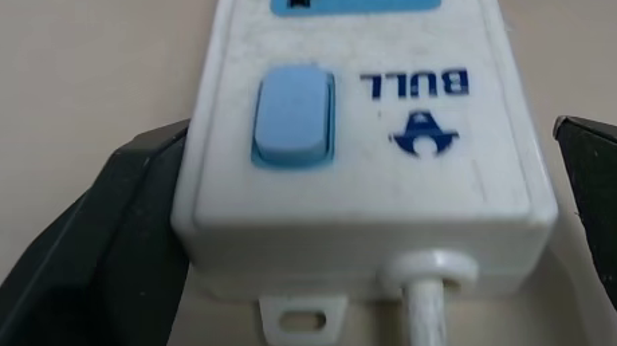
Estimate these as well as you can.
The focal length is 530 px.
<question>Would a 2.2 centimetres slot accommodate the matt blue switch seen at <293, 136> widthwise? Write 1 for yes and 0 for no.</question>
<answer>1</answer>
